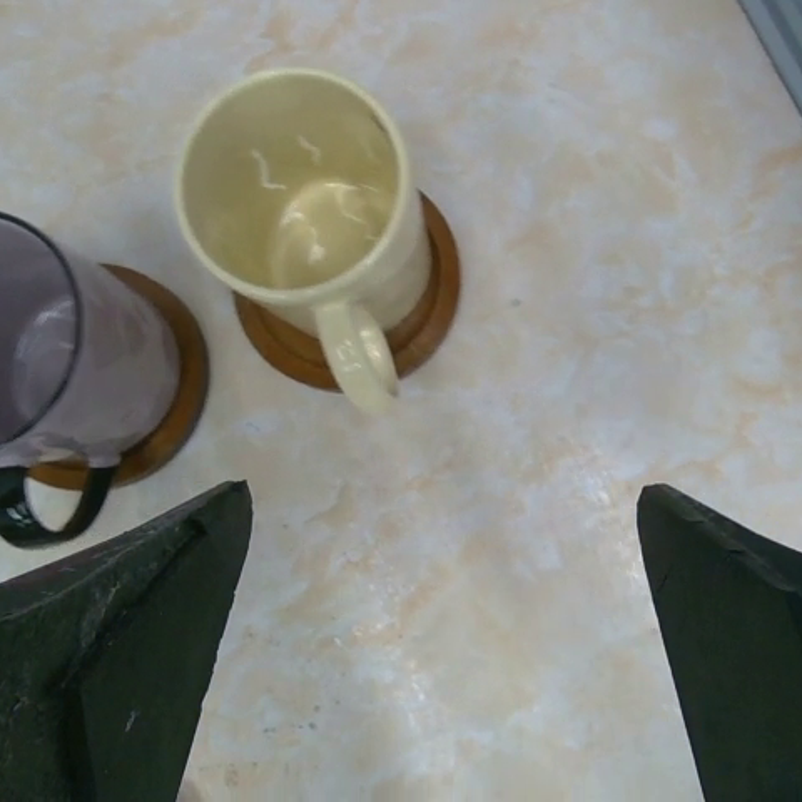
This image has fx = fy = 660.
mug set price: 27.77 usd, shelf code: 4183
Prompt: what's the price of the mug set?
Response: 27.77 usd

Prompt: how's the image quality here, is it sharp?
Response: it's a bit soft and grainy, but everything is lit well enough to make out.

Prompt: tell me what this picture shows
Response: a cream mug and a purplish mug with a dark handle sit on round wooden coasters on a marbled surface, with two dark gripper fingers at the bottom.

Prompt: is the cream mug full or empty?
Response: it looks empty

Prompt: Is the cream cup at (303, 201) on the gripper's line, within 40 millimetres?
Response: nope

